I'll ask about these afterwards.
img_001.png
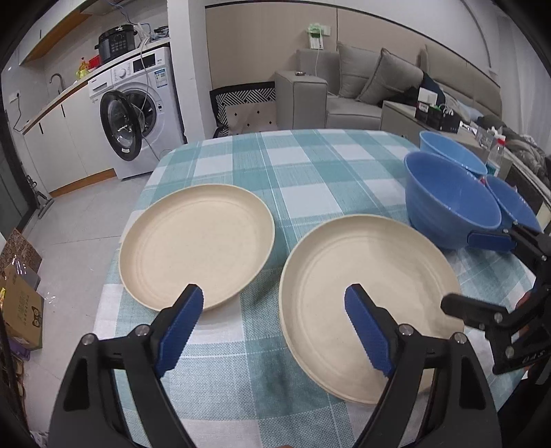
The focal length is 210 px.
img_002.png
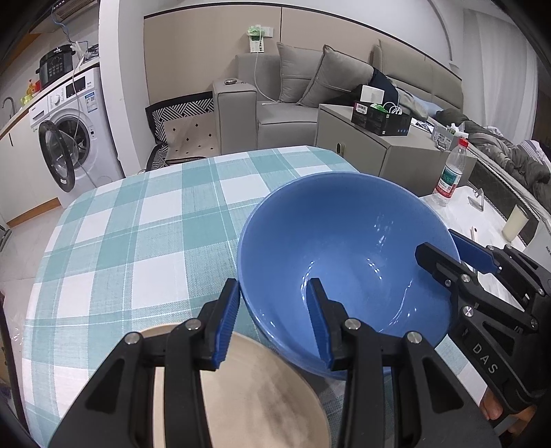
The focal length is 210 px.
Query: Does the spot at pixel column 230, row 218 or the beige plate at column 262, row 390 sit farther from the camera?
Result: the spot at pixel column 230, row 218
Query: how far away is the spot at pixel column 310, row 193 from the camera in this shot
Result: about 19.3 centimeters
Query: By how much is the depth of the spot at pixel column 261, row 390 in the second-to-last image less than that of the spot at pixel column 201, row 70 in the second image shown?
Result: 104.6 centimeters
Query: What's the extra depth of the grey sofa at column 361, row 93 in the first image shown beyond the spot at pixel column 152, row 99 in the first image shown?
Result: about 24.9 centimeters
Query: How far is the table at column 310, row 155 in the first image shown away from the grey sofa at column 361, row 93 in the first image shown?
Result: about 124.7 centimeters
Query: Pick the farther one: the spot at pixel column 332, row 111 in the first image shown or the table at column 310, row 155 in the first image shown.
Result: the spot at pixel column 332, row 111 in the first image shown
